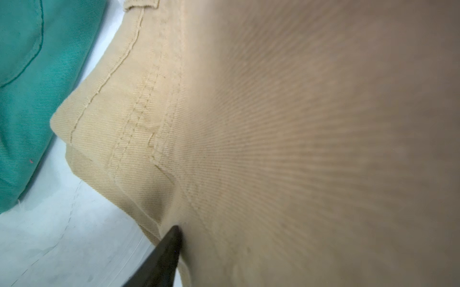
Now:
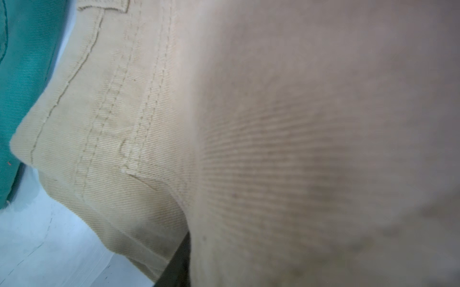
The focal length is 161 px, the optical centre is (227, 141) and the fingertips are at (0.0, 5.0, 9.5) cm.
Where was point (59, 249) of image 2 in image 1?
[79, 247]
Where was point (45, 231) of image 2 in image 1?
[62, 231]
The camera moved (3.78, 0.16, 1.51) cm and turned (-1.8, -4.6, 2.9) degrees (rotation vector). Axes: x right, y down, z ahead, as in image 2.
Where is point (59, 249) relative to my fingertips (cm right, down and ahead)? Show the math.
Same point in image 1: (79, 247)
Lens distortion: small
With the camera's turn undone = (79, 247) rotated by (1.8, 4.6, -2.9) degrees = (109, 240)
Shift in x = 109 - 59 = 50 px
Pixels from centre = 109 - 227 = -118 px
Depth = (focal length * move right - pixels from centre * move ahead) / shift = (161 * 3.78 - (-118) * 1.51) / 50 = (608.58 - (-178.18)) / 50 = 786.76 / 50 = 15.7 cm
Right of the camera ~ -16.4 cm
Down from the camera ~ 9.9 cm
Offset = (right, down, depth) - fingertips = (-16.4, 9.9, 15.7) - (0.0, 5.0, 9.5) = (-16.4, 4.9, 6.2) cm
Would the fingertips close on that exact spot? no
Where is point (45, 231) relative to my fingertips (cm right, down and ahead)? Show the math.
Same point in image 1: (62, 231)
Lens distortion: small
With the camera's turn undone = (62, 231) rotated by (1.8, 4.6, -2.9) degrees = (93, 226)
Shift in x = 93 - 45 = 48 px
Pixels from centre = 93 - 227 = -134 px
Depth = (focal length * move right - pixels from centre * move ahead) / shift = (161 * 3.78 - (-134) * 1.51) / 48 = (608.58 - (-202.34)) / 48 = 810.92 / 48 = 16.9 cm
Right of the camera ~ -19.2 cm
Down from the camera ~ 8.9 cm
Offset = (right, down, depth) - fingertips = (-19.2, 8.9, 16.9) - (0.0, 5.0, 9.5) = (-19.2, 3.9, 7.4) cm
Would the fingertips close on that exact spot? no
